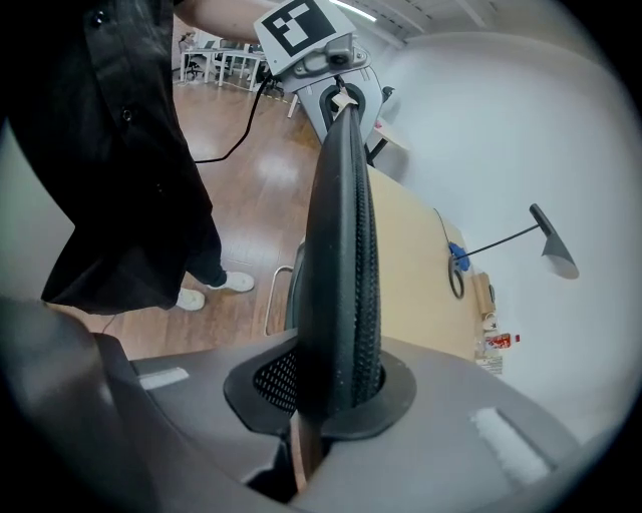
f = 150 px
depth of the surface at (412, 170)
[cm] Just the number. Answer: 145.0
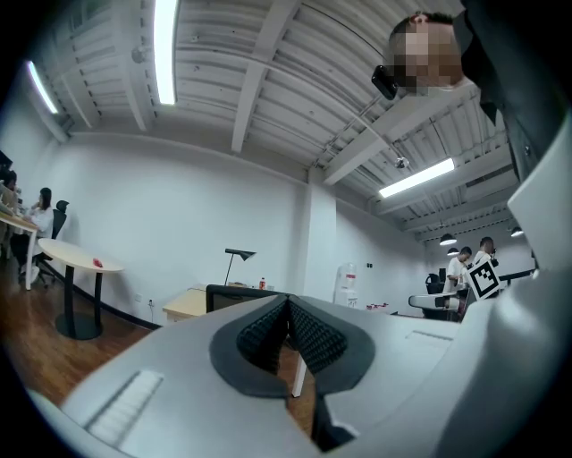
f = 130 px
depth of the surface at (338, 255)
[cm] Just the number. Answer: 238.1
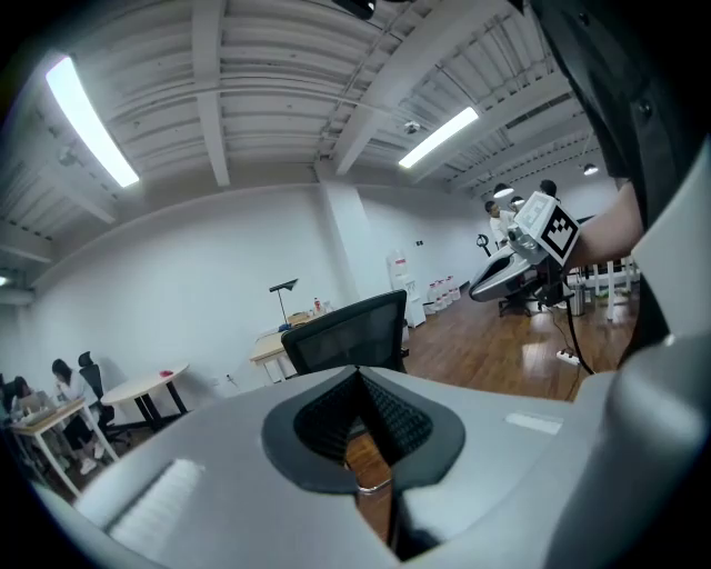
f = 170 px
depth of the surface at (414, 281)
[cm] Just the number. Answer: 269.6
